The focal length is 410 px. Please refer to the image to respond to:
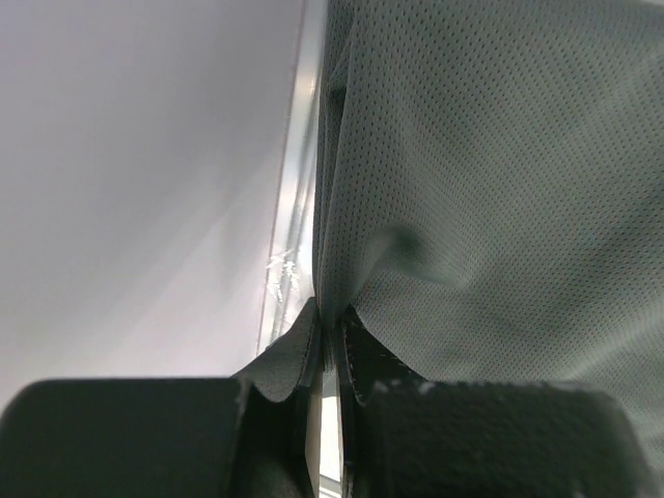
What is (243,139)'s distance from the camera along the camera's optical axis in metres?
0.198

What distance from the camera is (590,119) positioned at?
0.419 feet

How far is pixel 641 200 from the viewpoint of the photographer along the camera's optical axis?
0.455 ft

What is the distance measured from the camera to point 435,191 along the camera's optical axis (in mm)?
136

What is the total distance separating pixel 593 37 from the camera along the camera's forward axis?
11.2cm

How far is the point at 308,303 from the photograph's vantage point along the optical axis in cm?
13.1

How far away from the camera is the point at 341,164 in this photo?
0.385ft

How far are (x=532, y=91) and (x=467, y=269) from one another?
0.072 meters

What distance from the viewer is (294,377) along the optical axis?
0.248 ft

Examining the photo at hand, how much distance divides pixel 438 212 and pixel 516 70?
0.159ft

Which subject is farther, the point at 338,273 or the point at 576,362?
the point at 576,362

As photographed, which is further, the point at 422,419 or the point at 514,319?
the point at 514,319

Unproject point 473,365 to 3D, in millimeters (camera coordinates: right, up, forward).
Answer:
(67, -53, 197)

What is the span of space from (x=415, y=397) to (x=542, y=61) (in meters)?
0.119

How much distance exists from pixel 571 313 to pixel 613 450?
159 mm

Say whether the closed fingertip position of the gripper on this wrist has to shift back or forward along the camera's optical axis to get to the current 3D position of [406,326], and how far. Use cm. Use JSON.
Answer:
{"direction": "forward", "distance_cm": 3.1}

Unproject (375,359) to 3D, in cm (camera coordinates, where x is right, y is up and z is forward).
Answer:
(0.9, -2.2, 8.6)

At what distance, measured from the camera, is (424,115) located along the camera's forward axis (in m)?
0.123

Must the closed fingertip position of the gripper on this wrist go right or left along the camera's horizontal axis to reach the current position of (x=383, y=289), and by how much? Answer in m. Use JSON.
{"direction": "right", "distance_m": 0.021}

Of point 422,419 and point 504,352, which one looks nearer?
point 422,419

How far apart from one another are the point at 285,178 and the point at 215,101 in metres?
0.060

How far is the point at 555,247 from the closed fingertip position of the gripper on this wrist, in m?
0.090

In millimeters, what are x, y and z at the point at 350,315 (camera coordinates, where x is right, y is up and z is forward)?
(4, -18, 119)

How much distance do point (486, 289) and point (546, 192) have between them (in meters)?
0.048

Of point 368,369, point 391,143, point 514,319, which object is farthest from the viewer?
point 514,319

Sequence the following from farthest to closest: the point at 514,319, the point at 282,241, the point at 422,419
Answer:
the point at 282,241, the point at 514,319, the point at 422,419

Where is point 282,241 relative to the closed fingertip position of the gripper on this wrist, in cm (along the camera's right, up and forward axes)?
(-3.1, 2.6, 10.3)
